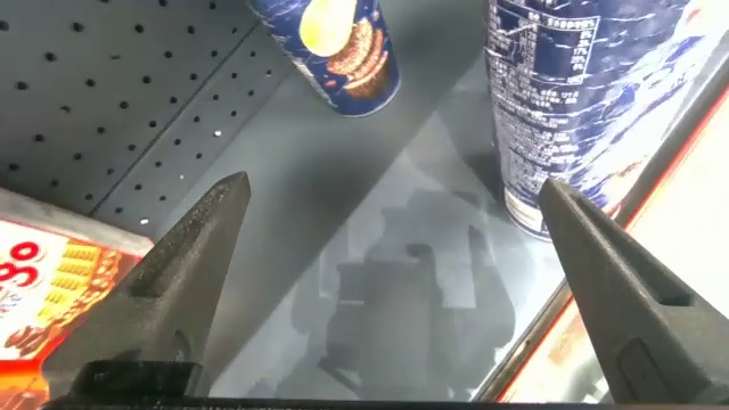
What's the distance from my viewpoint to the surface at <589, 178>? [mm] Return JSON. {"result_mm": 155}
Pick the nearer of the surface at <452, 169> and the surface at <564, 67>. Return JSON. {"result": "surface at <564, 67>"}
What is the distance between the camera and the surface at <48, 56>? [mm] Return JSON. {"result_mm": 228}
